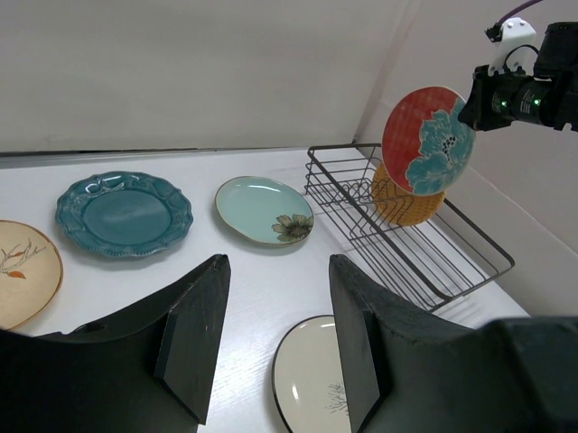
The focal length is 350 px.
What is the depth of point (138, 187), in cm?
63.1
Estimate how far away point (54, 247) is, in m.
0.48
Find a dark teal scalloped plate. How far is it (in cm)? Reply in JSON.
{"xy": [119, 214], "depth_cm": 58.3}
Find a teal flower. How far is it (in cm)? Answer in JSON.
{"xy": [446, 139], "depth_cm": 66.2}
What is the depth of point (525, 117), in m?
0.48
